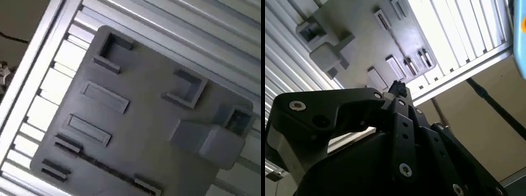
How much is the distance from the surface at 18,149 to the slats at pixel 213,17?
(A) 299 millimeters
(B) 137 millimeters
(A) 299 millimeters
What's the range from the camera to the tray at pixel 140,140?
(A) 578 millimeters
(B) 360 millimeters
(B) 360 millimeters
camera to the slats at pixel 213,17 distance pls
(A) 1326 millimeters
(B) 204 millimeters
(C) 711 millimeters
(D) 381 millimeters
(D) 381 millimeters
